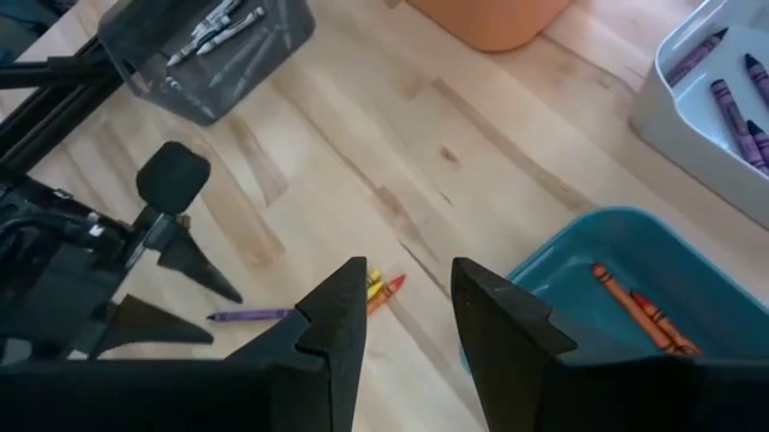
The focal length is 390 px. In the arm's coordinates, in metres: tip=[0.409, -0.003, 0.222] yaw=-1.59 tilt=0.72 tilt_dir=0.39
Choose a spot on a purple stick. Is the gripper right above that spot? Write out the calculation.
Purple stick: at (729, 109)
Where the gripper would land: (486, 312)
Gap right in the picture ≈ 0.191 m
Gap up in the picture ≈ 0.146 m
Picture right, in the arm's axes = (cos(yaw), sin(yaw)) = (cos(-1.59), sin(-1.59)) = (-0.019, -1.000)
Picture up, in the arm's axes = (-sin(yaw), cos(yaw)) = (1.000, -0.019)
Move = gap right × picture right + gap up × picture up = 0.191 × (-0.019, -1.000) + 0.146 × (1.000, -0.019) = (0.142, -0.194) m
Goal = tip + move = (0.409, -0.003) + (0.142, -0.194) = (0.551, -0.197) m
Distance to move = √(0.142² + (-0.194)²) = 0.240 m
Lined up (within 0.02 m)? 0.240 ≥ 0.02, so no
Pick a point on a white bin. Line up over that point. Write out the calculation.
White bin: at (677, 120)
Where the gripper would land: (486, 312)
Gap right in the picture ≈ 0.138 m
Gap up in the picture ≈ 0.121 m
Picture right, in the arm's axes = (cos(yaw), sin(yaw)) = (cos(-1.59), sin(-1.59)) = (-0.019, -1.000)
Picture up, in the arm's axes = (-sin(yaw), cos(yaw)) = (1.000, -0.019)
Move = gap right × picture right + gap up × picture up = 0.138 × (-0.019, -1.000) + 0.121 × (1.000, -0.019) = (0.118, -0.140) m
Goal = tip + move = (0.409, -0.003) + (0.118, -0.140) = (0.527, -0.143) m
Distance to move = √(0.118² + (-0.140)²) = 0.183 m
Lined up before moving (within 0.02 m)? 0.183 ≥ 0.02, so no
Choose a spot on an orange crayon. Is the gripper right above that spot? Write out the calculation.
Orange crayon: at (666, 324)
Where the gripper would land: (486, 312)
Gap right in the picture ≈ 0.121 m
Gap up in the picture ≈ -0.011 m
Picture right, in the arm's axes = (cos(yaw), sin(yaw)) = (cos(-1.59), sin(-1.59)) = (-0.019, -1.000)
Picture up, in the arm's axes = (-sin(yaw), cos(yaw)) = (1.000, -0.019)
Move = gap right × picture right + gap up × picture up = 0.121 × (-0.019, -1.000) + (-0.011) × (1.000, -0.019) = (-0.013, -0.121) m
Goal = tip + move = (0.409, -0.003) + (-0.013, -0.121) = (0.396, -0.124) m
Distance to move = √((-0.013)² + (-0.121)²) = 0.122 m
Lined up (within 0.02 m)? 0.122 ≥ 0.02, so no
